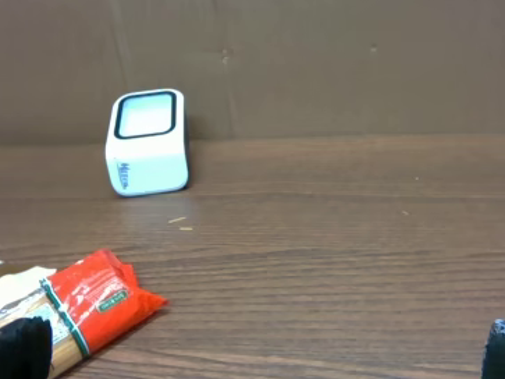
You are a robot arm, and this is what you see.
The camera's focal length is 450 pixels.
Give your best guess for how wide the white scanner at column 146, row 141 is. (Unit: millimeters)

90 millimeters or so.

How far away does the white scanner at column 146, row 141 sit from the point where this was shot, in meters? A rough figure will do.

About 0.51 meters from the camera.

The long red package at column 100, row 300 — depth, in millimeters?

About 325 millimeters.

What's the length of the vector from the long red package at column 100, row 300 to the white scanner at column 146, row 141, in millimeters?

~231 millimeters

